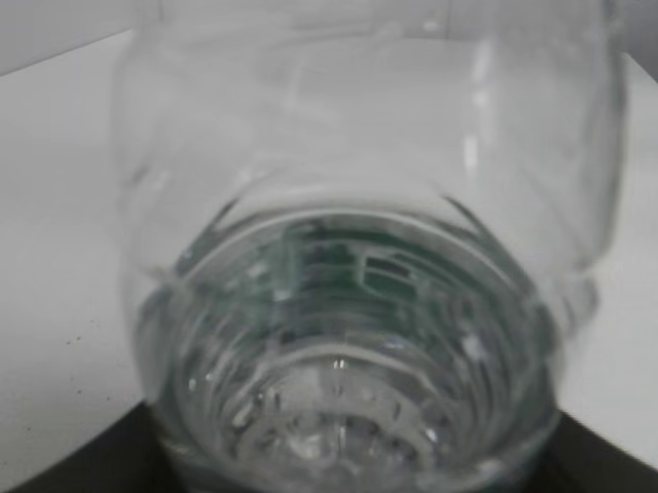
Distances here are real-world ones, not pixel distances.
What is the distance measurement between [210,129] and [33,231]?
0.483 feet

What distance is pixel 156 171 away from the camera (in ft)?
1.05

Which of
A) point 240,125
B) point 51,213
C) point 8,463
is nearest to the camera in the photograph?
point 8,463

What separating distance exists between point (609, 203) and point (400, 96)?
19.3cm

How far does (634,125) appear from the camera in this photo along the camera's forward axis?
1.284 feet

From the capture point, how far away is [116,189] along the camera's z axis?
0.968 feet

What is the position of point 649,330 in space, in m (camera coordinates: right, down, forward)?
(0.130, 0.041, 0.207)

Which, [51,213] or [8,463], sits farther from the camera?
[51,213]

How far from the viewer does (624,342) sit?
7.92 inches

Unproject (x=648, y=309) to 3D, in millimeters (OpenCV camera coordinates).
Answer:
(136, 34, 217)

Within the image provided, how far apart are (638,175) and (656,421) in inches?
7.90

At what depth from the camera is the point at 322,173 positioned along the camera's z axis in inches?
12.88

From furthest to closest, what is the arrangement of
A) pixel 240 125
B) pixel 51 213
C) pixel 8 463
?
pixel 240 125 > pixel 51 213 > pixel 8 463

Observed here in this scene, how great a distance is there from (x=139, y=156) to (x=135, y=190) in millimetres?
43

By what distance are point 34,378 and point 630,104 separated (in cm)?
46.8

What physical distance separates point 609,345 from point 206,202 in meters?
0.21

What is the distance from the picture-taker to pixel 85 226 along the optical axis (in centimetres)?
26.1

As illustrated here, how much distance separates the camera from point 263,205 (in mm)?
291

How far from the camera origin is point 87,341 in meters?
0.20

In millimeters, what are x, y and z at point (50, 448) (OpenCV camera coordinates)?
(-86, 68, 158)

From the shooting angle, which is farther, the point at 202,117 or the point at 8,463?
the point at 202,117

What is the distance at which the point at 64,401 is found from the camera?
172 mm

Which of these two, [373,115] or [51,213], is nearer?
[51,213]
